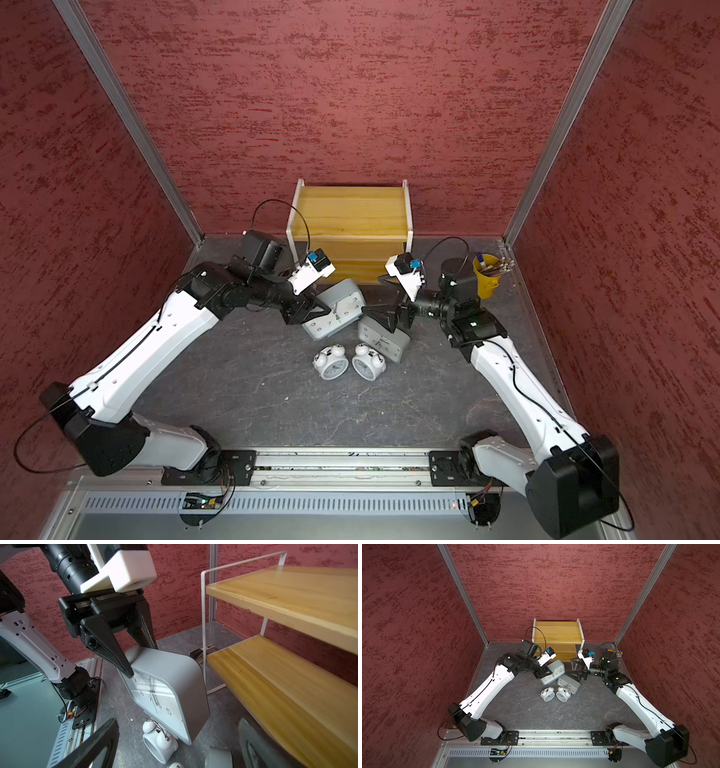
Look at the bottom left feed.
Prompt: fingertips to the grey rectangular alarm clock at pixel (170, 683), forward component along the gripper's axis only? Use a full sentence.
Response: The axial distance from the jaws to the grey rectangular alarm clock at pixel (170, 683) is 2.8 cm.

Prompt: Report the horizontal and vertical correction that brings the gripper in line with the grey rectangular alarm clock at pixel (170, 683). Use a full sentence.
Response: Centering the claw on the grey rectangular alarm clock at pixel (170, 683) means moving it 0.7 cm to the left and 1.4 cm up.

